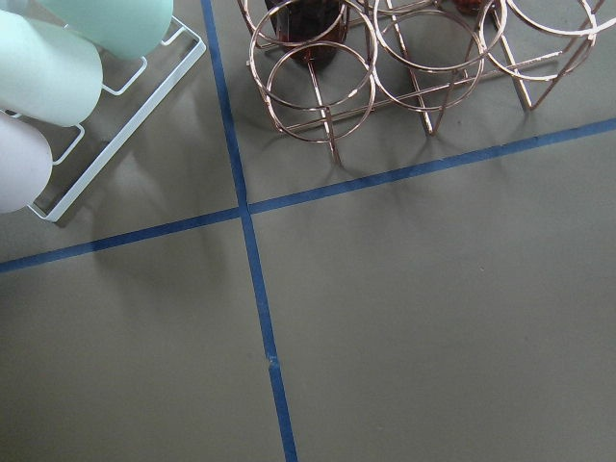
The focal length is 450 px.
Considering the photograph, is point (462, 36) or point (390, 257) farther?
point (462, 36)

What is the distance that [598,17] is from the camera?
1.319 ft

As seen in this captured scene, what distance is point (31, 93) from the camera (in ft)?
1.011

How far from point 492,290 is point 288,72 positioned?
269mm

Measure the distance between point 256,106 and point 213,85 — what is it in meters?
0.050

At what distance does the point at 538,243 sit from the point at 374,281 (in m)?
0.140

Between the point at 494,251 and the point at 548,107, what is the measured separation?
0.455 ft

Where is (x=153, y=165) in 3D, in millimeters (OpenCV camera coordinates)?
(-148, -65, 428)

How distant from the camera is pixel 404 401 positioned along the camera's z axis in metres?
0.366

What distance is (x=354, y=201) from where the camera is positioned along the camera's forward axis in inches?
15.72

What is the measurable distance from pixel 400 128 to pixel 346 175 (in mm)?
66

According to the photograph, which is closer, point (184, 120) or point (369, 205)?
point (369, 205)

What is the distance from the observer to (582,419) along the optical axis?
0.349 meters

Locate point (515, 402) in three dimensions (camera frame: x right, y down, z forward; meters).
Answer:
(0.165, 0.135, 0.357)

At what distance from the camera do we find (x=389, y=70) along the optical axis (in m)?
0.416

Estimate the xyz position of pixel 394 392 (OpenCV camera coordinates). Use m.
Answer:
(0.071, 0.131, 0.369)

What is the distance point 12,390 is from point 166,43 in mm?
358

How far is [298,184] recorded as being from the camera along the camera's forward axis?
0.408 metres

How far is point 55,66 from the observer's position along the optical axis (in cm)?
31.3

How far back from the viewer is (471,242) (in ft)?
1.252
